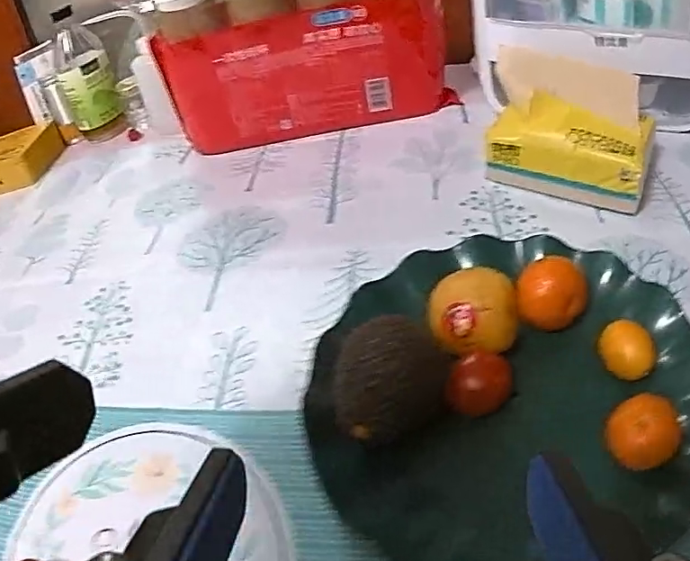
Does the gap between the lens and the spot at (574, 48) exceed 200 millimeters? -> Yes.
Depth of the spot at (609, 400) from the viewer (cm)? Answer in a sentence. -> The spot at (609, 400) has a depth from the camera of 28 centimeters.
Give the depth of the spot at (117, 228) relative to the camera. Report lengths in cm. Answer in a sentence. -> The spot at (117, 228) lies at roughly 52 centimeters from the camera.
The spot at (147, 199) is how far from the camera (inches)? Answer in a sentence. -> The camera is separated from the spot at (147, 199) by 21 inches.
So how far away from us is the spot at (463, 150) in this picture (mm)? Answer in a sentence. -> The range from the camera to the spot at (463, 150) is 498 millimeters.
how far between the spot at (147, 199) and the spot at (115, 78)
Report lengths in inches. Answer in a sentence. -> The distance separating the spot at (147, 199) and the spot at (115, 78) is roughly 10 inches.
